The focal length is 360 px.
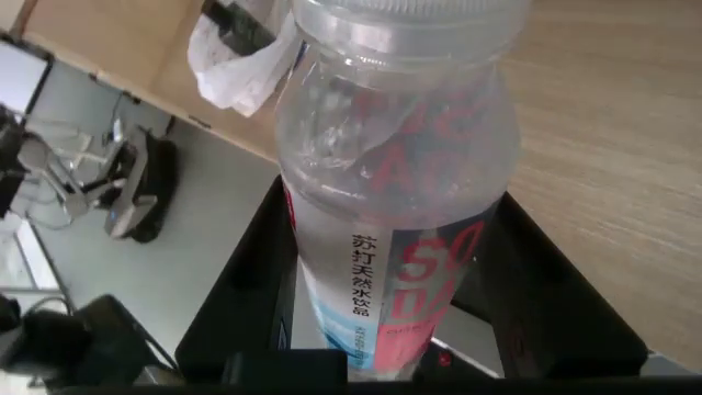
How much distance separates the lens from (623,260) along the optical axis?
0.28 metres

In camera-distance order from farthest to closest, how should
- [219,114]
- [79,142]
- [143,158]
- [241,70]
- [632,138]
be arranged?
[79,142] > [143,158] > [219,114] > [241,70] > [632,138]

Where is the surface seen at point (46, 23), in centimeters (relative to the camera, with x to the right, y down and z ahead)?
(-61.0, -34.8, 71.4)

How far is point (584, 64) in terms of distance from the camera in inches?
13.16

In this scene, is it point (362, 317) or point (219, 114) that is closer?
point (362, 317)

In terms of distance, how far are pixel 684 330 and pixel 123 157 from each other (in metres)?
2.30

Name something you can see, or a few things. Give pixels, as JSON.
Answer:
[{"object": "water bottle", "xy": [400, 209]}]

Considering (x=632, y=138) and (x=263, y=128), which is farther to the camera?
(x=263, y=128)

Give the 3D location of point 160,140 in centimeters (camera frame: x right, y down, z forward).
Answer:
(-104.6, -30.7, 196.8)

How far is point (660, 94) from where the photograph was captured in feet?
0.97

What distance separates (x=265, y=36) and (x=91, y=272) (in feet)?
7.58

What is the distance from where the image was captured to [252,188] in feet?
5.29

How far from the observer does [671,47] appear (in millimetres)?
300

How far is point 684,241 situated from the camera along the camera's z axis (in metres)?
0.26

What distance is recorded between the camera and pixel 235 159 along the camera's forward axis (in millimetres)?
1745

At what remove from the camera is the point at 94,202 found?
1.88 meters

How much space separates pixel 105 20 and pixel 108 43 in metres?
0.05

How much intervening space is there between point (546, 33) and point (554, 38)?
11mm
